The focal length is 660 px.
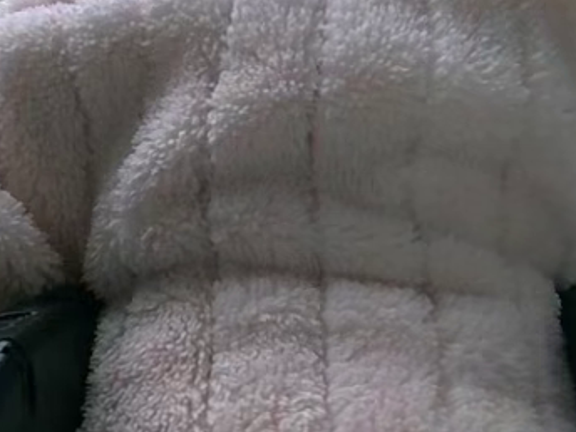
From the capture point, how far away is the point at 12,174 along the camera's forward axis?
8.2 cm

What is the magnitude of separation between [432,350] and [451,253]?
1.3 cm

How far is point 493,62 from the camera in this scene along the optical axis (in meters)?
0.078

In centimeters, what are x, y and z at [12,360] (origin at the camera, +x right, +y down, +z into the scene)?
(-2.9, 1.5, 6.8)

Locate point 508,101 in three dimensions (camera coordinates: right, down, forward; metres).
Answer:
(0.025, -0.013, 0.077)

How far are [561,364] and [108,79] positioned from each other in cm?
6.8

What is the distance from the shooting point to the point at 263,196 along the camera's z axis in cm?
7.9

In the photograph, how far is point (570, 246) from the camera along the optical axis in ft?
0.284

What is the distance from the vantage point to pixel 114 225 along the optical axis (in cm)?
8.1

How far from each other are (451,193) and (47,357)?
2.00 inches

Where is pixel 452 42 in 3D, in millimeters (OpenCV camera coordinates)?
(19, -20, 78)

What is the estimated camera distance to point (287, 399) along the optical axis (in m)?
0.069

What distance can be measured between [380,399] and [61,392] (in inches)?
1.44

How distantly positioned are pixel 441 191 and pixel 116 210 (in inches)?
1.55

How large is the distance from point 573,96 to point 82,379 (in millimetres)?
68

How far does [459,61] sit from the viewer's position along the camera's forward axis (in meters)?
0.077

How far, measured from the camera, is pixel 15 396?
66 mm

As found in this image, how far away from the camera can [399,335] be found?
7.4cm
